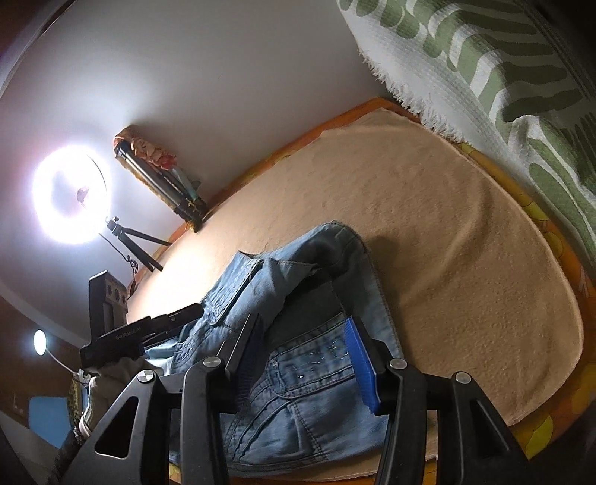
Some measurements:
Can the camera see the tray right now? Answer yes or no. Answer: no
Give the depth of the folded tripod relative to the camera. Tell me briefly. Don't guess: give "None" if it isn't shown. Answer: From the lens, the folded tripod is about 44.6 cm away.
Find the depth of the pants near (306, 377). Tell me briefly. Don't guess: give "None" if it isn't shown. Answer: The range from the camera to the pants near (306, 377) is 17.1 cm.
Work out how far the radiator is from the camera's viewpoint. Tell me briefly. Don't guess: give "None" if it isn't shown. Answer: None
